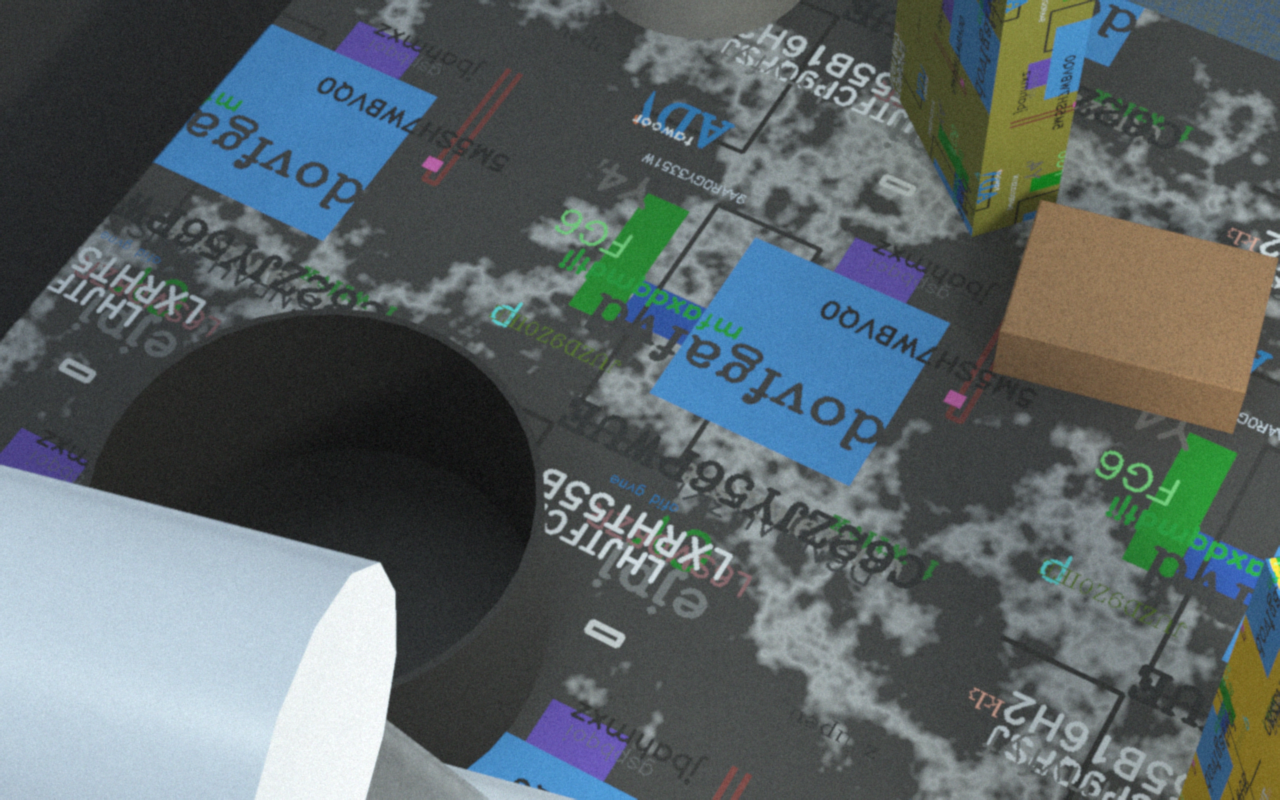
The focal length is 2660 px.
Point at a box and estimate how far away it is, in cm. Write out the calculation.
Pixel: (1135, 316)
Endpoints: (1014, 285), (1256, 345)
Apparent size = √((1256 - 1014)² + (345 - 285)²) = 249 px
True size ≈ 10.0 cm
Distance = focal length · true size / apparent size = 2660 · 10.0 / 249 = 106.8 cm
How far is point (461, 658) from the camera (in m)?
0.937
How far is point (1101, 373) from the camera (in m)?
1.085
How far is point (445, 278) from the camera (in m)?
1.139
